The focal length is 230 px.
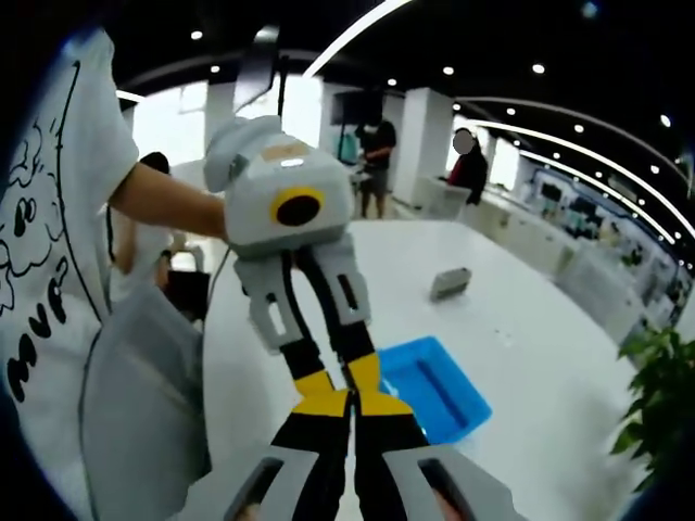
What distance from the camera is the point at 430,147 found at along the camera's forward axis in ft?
11.476

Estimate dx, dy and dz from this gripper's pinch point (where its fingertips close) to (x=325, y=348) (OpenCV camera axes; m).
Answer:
(-0.048, 0.064, 0.258)

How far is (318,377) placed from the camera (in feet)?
0.426

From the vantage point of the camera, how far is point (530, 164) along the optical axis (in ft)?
12.874

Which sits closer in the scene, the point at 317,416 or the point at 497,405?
the point at 317,416

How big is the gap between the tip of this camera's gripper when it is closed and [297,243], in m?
0.094

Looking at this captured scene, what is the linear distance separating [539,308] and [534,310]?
1.36 inches

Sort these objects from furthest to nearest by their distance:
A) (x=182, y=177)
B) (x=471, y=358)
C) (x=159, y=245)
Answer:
1. (x=182, y=177)
2. (x=159, y=245)
3. (x=471, y=358)

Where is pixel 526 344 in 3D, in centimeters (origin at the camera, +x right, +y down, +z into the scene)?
(41.8, 16.3, 41.4)

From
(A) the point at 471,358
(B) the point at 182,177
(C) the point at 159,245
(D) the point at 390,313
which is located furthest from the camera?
(B) the point at 182,177

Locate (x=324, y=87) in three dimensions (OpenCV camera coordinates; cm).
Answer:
(-49.2, -350.8, 318.9)

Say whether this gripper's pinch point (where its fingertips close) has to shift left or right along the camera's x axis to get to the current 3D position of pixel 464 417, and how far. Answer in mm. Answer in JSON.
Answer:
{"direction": "right", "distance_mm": 170}

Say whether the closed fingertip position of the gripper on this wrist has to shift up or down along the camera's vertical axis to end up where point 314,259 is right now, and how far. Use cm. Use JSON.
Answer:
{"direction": "up", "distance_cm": 7.3}

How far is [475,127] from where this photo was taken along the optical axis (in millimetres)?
4075

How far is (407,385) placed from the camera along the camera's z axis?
32.9 cm

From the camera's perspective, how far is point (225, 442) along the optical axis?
0.699ft

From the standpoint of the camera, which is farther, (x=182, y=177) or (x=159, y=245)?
(x=182, y=177)

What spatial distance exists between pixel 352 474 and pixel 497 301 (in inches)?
22.46

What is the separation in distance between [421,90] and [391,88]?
0.767m

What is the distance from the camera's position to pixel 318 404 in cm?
8.7

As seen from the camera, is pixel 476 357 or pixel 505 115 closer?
pixel 476 357

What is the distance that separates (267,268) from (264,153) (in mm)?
73

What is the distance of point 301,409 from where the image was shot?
8.1 cm

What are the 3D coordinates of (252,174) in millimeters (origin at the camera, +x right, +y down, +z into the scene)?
(-46, -47, 93)

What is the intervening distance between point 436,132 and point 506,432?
4.398 meters

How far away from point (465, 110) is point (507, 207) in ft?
10.006

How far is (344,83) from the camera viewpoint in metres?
3.215
